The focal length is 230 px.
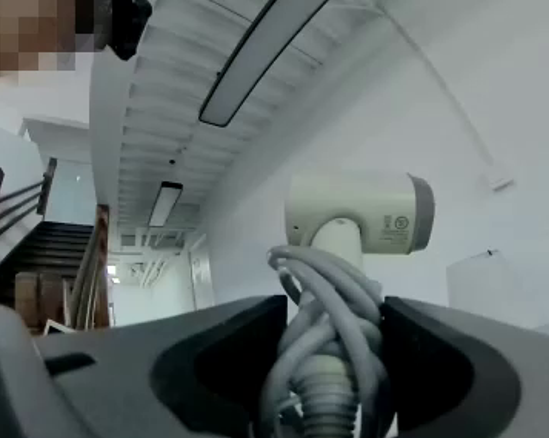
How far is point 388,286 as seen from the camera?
3.346 ft

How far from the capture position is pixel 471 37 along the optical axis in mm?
490

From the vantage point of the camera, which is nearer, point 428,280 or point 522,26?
point 522,26

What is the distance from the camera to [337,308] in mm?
99

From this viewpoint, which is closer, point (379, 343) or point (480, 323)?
point (480, 323)

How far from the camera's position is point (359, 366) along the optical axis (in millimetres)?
87

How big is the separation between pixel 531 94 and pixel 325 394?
977 millimetres

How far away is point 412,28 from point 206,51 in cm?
108.2

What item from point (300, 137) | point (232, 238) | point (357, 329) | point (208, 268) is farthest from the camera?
point (208, 268)

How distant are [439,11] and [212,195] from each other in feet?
7.818

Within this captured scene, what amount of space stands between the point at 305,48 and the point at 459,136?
98.3cm

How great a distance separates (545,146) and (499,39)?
1.432ft

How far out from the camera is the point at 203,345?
0.073 m

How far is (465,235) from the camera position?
0.691 metres

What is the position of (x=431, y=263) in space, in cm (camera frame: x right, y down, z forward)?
(64.0, 21.0, 82.7)

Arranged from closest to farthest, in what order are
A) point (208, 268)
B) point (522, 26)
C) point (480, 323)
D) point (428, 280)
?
point (480, 323), point (522, 26), point (428, 280), point (208, 268)

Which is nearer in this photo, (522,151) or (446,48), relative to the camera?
(522,151)

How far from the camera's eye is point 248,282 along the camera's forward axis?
214.3cm

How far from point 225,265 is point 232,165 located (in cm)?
104.6

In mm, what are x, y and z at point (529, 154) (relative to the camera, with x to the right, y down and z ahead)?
(821, -190, 444)

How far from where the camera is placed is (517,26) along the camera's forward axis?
339mm

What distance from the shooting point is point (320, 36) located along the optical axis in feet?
3.412

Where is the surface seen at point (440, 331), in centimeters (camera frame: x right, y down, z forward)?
(5.3, 4.1, 6.3)
